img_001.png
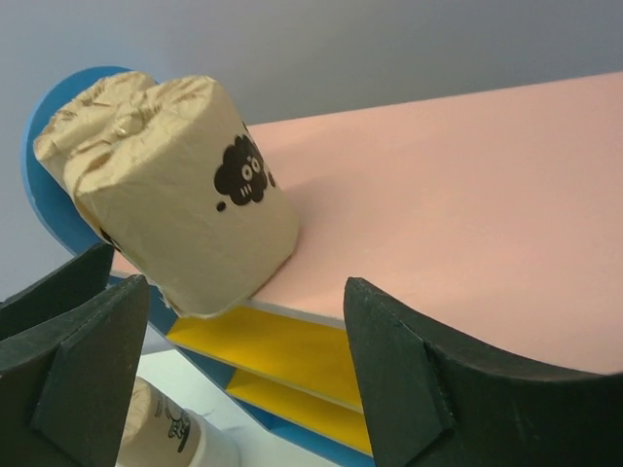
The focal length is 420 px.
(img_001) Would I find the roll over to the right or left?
left
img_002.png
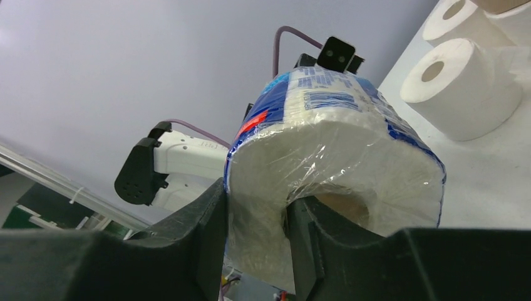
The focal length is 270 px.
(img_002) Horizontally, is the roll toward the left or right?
right
